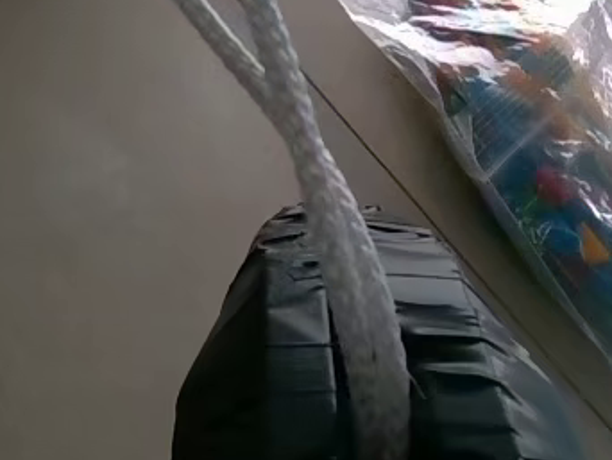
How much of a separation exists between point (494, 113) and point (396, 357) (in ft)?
0.547

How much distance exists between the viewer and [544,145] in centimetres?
21.1

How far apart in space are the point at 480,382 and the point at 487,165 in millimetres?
161

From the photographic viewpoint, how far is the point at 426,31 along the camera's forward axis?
22.6 cm

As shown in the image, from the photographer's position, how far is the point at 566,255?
210mm

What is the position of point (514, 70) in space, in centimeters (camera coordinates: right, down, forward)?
(6.5, -5.0, 22.1)

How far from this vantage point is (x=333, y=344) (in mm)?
62

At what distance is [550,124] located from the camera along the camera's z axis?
216mm

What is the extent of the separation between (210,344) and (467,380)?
0.075 feet

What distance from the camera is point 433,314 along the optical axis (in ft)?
0.214

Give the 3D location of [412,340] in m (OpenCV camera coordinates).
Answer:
(0.009, 0.009, 0.063)

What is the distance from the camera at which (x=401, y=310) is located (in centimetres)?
6.5

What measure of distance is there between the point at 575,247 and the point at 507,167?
0.030 meters

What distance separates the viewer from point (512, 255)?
22.9cm

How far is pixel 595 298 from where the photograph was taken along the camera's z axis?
0.685ft

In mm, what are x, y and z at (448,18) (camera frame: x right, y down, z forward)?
(46, -69, 230)
